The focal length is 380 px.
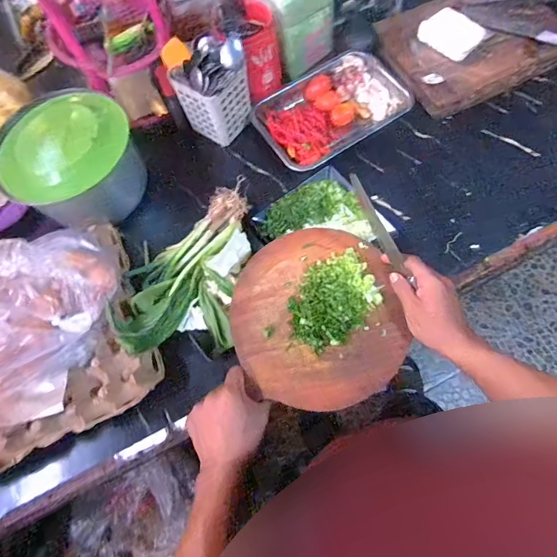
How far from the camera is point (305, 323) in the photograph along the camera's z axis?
0.527m

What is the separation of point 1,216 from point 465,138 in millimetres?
901

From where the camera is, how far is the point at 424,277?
499 millimetres

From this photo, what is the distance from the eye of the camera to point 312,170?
2.321ft

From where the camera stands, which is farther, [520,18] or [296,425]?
[520,18]

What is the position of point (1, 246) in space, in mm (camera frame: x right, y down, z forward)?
(-364, -42, 504)

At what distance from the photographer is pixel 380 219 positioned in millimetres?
682

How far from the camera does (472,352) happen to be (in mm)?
463

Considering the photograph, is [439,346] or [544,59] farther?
[544,59]

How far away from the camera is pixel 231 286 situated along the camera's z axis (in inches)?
23.55

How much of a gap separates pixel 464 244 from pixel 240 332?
0.427 metres

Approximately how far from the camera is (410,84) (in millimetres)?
764

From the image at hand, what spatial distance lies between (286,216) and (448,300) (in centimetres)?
30.4

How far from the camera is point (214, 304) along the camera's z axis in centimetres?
61.3

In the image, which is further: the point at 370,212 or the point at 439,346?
the point at 370,212

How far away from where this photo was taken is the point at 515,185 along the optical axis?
27.33 inches

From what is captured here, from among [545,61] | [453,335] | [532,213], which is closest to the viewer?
[453,335]

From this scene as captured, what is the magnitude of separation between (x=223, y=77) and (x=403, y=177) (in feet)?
1.255

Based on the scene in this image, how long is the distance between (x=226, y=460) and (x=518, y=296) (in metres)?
1.376

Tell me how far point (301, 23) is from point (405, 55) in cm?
23.1

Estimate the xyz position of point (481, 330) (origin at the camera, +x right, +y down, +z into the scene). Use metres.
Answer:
(0.761, 0.196, 1.401)

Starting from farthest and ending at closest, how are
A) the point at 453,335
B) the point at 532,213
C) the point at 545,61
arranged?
the point at 545,61
the point at 532,213
the point at 453,335

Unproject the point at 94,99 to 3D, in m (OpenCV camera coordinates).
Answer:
(-0.301, -0.292, 0.616)
